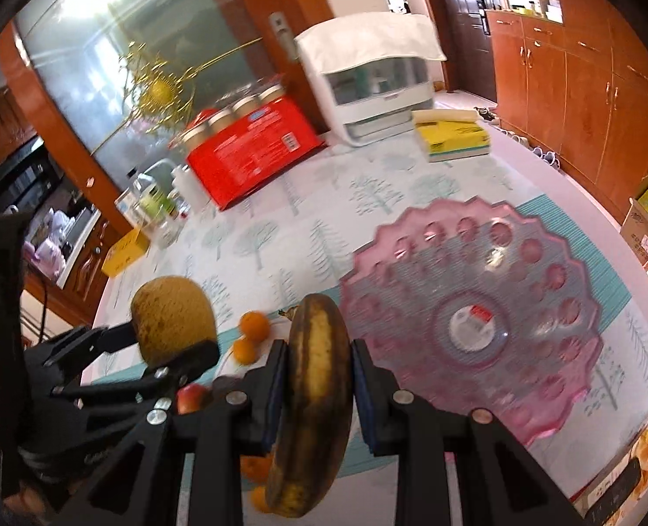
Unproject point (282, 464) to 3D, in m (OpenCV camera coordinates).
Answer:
(-0.017, 0.082, 0.085)

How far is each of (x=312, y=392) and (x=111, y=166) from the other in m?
0.892

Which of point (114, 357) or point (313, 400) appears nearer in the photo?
point (313, 400)

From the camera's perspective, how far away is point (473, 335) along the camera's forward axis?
0.247 metres

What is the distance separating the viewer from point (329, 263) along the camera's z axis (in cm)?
38.4

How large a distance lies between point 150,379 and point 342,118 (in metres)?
0.550

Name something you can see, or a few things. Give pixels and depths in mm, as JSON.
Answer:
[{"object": "pear", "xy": [173, 316], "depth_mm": 137}, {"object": "plate", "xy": [536, 282], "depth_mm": 229}, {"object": "brown overripe banana", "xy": [317, 390], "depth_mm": 92}]

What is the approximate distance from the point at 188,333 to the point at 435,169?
18.38 inches

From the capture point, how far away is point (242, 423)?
68 millimetres

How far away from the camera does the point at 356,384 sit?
0.317 feet

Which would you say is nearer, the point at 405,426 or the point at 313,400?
the point at 405,426

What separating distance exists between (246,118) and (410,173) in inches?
14.38

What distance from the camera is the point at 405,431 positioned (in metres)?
0.064

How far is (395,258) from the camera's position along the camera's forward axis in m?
0.296

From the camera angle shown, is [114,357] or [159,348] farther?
[114,357]

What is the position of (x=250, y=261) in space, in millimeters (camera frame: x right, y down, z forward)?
(-126, -4, 444)

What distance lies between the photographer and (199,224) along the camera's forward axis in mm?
597

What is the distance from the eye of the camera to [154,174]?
0.604 m
